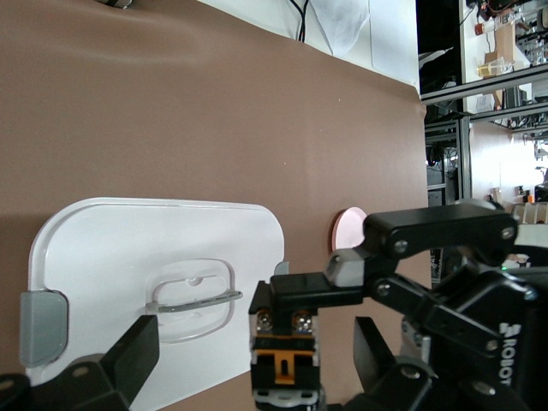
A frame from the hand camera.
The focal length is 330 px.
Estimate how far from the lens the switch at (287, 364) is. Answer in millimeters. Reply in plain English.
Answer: It's 141 millimetres away.
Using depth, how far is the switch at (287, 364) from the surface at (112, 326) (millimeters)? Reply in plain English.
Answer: 263 millimetres
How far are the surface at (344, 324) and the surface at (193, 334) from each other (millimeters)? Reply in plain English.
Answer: I'd say 598 millimetres.
